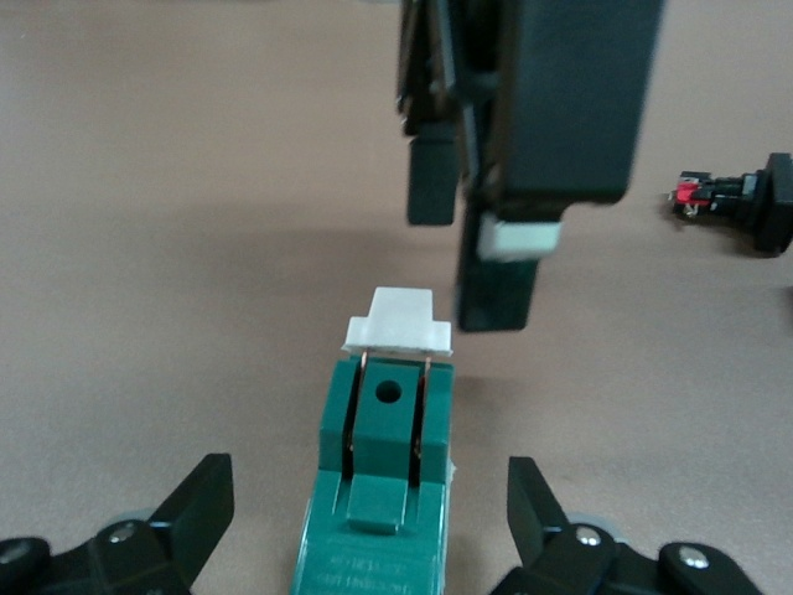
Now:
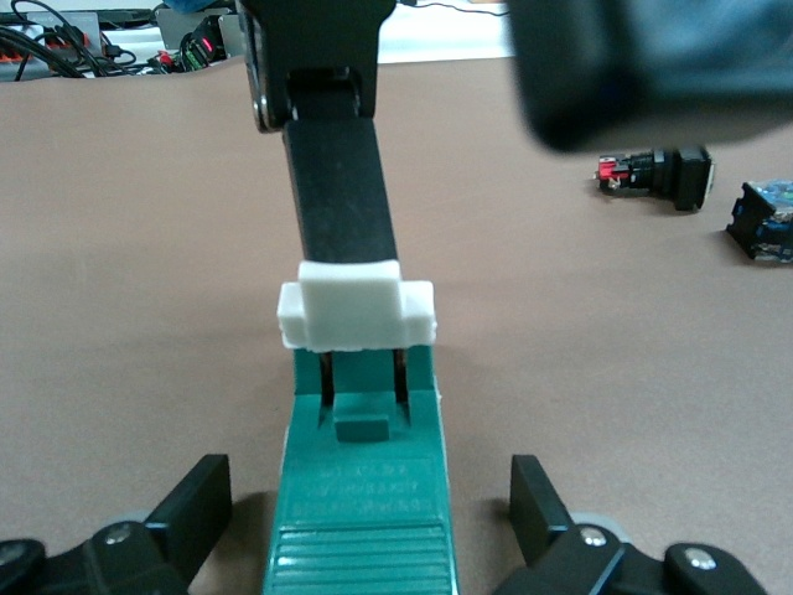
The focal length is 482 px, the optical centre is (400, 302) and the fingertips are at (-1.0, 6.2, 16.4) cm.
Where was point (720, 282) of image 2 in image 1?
[778, 356]
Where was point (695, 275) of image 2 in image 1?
[752, 344]
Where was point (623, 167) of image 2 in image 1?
[705, 193]
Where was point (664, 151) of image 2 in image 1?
[758, 179]
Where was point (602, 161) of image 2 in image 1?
[683, 181]
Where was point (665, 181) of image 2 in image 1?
[751, 214]
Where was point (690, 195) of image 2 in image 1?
[776, 234]
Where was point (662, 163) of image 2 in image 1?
[751, 193]
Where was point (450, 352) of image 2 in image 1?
[476, 401]
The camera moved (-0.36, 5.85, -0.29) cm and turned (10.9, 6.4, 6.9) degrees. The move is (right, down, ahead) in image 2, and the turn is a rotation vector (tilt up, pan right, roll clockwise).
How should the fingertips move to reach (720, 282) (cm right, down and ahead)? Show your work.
Match in image 1: (778, 356)
Lens distortion: small
With the camera's turn undone = (778, 356) rotated by (-10.9, -6.4, -6.9) degrees = (716, 402)
Disparity in y = 402 − 282 = 120 px
Pixels from centre = 402 − 302 = 100 px
Depth = (focal length × move down − pixels from centre × move ahead) ÷ disparity = (482 × 5.85 − 100 × (-0.29)) ÷ 120 = (2819.7 − (-29)) ÷ 120 = 2848.7 ÷ 120 = 23.7 cm
Right of the camera ≈ 15.9 cm
Down from the camera ≈ -1.0 cm
Offset = (right, down, depth) − fingertips = (15.9, -1.0, 23.7) − (-1.0, 6.2, 16.4) = (16.9, -7.2, 7.3) cm
Between the fingers? no
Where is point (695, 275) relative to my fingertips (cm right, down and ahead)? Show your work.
Match in image 1: (752, 344)
Lens distortion: small
With the camera's turn undone = (752, 344) rotated by (-10.9, -6.4, -6.9) degrees = (691, 394)
Disparity in y = 394 − 275 = 119 px
Pixels from centre = 394 − 302 = 92 px
Depth = (focal length × move down − pixels from centre × move ahead) ÷ disparity = (482 × 5.85 − 92 × (-0.29)) ÷ 119 = (2819.7 − (-26.68)) ÷ 119 = 2846.38 ÷ 119 = 23.9 cm
Right of the camera ≈ 14.8 cm
Down from the camera ≈ -1.4 cm
Offset = (right, down, depth) − fingertips = (14.8, -1.4, 23.9) − (-1.0, 6.2, 16.4) = (15.8, -7.6, 7.5) cm
Between the fingers? no
